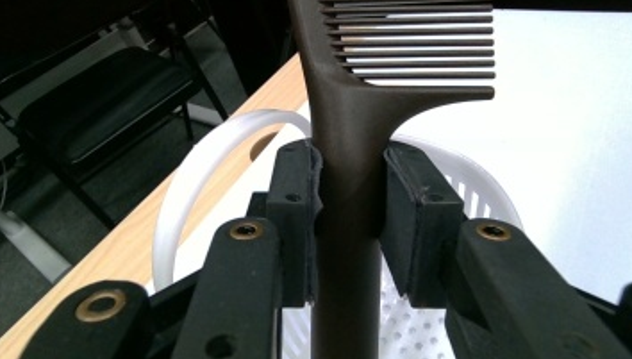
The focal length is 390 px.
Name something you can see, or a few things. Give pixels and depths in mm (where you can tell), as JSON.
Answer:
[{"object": "comb", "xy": [349, 227], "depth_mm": 100}, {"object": "basket", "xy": [468, 193]}]

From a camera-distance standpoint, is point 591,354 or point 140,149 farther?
point 140,149

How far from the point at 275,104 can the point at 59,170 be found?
2.444ft

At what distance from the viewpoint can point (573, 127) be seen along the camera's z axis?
276 mm

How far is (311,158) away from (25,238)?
153.6 centimetres

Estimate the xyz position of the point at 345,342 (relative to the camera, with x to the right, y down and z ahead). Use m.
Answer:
(0.008, 0.044, 0.105)

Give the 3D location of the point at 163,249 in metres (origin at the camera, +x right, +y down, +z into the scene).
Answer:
(-0.043, 0.020, 0.109)

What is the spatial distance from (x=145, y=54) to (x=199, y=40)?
113.2 cm

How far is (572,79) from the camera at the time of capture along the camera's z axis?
31.0 centimetres

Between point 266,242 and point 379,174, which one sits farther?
point 379,174

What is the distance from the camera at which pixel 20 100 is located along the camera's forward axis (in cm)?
117.4

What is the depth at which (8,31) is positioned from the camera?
691mm

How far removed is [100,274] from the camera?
1.015 ft

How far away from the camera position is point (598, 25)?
351mm

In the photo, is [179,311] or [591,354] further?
[179,311]

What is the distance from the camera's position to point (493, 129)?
0.293 metres

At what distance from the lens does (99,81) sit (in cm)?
104.4

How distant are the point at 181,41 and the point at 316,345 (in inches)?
41.04
